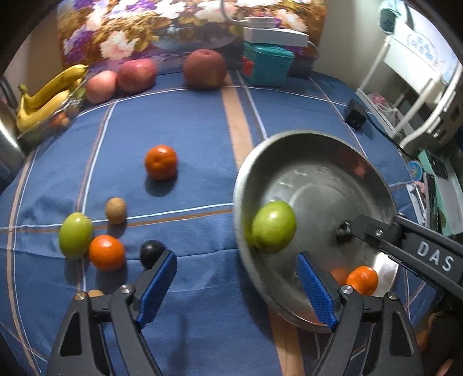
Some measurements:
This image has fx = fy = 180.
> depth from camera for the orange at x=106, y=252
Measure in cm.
12.0 cm.
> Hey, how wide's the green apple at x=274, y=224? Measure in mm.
39 mm.
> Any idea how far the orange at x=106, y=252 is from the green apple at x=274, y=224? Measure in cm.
14.6 cm.
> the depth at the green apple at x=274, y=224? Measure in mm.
143 mm.
